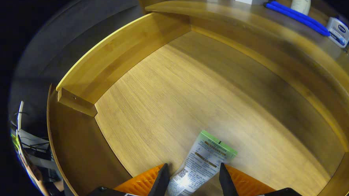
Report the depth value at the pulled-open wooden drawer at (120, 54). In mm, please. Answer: 205 millimeters
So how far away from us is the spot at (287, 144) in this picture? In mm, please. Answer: 112 millimeters
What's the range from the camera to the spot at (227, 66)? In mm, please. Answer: 194 millimeters
